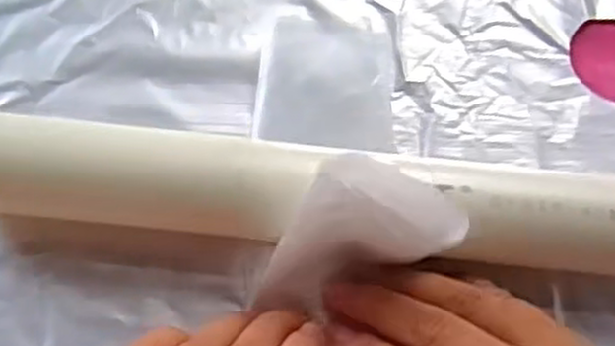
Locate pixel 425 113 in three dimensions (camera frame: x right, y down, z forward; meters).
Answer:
(0.051, -0.027, 0.342)

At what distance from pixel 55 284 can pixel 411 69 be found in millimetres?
180

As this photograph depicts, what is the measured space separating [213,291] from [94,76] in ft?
0.350

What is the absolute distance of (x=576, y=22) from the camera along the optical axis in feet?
1.191

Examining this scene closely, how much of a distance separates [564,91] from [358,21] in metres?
0.098

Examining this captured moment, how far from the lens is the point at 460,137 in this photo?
0.343 metres

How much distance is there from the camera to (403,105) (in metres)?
0.341

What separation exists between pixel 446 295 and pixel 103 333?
0.432 ft

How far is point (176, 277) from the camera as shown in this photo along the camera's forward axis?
12.09 inches

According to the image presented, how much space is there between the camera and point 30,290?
294 millimetres

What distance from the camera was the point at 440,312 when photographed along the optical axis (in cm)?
28.4

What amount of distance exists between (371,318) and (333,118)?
0.087 meters

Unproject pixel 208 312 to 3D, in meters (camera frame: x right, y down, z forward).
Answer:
(-0.040, 0.055, 0.304)

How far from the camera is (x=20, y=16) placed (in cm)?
32.8

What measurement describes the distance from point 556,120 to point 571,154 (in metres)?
0.016

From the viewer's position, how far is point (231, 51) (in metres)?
0.337

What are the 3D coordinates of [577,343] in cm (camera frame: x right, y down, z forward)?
(9.0, 5.7, 27.4)

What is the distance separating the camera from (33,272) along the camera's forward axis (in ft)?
0.972
